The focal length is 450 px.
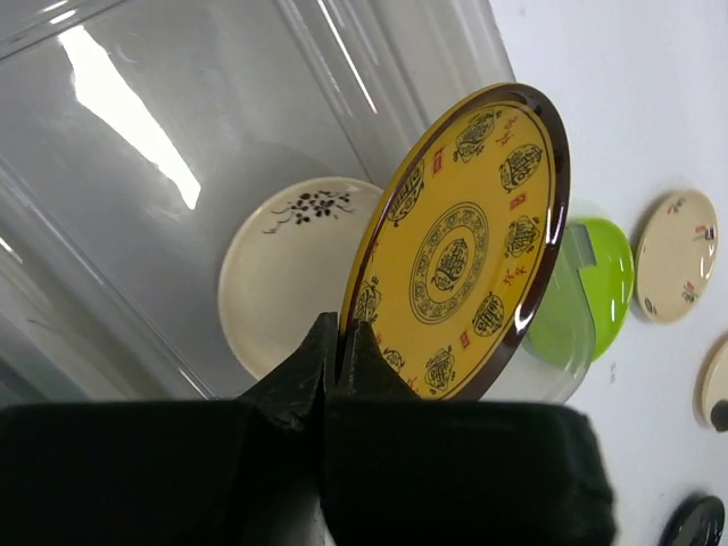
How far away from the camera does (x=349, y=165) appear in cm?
30.8

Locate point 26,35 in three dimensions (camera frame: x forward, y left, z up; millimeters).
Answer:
(217, 165, 118)

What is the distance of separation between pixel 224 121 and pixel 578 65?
0.313m

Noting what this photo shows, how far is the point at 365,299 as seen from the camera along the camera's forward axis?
0.151m

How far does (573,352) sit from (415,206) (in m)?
0.232

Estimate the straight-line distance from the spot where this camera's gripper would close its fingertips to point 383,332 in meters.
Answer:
0.024

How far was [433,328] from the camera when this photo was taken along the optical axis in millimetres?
194

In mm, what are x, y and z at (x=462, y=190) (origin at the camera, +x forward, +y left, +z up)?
(179, -39, 35)

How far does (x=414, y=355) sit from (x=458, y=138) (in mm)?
88

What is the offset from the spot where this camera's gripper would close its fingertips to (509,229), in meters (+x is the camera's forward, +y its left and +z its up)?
(0.059, -0.074, 0.039)

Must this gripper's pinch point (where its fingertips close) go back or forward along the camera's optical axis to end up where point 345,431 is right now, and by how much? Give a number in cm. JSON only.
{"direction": "back", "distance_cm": 11.5}

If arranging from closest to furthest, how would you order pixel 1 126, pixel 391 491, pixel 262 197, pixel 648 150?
pixel 391 491, pixel 1 126, pixel 262 197, pixel 648 150

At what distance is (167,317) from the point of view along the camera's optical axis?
27.3 centimetres

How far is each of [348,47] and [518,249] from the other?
179 mm

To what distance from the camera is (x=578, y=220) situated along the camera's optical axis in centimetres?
41.4

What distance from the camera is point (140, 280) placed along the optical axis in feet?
0.858

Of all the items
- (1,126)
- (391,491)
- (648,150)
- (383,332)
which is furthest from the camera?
(648,150)

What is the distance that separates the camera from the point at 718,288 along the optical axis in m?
0.581

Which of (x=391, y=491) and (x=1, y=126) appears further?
(x=1, y=126)

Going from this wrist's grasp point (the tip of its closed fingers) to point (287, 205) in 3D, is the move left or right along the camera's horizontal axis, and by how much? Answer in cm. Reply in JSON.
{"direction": "left", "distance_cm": 4.3}

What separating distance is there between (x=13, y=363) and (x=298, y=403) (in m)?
0.244

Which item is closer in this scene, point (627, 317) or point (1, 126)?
point (1, 126)

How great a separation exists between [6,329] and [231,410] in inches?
10.57

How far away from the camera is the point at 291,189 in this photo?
0.282m

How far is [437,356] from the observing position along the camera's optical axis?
0.648 ft

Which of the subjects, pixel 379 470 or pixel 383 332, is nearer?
pixel 379 470

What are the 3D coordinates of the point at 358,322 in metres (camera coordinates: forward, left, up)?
(0.134, 0.002, -0.014)
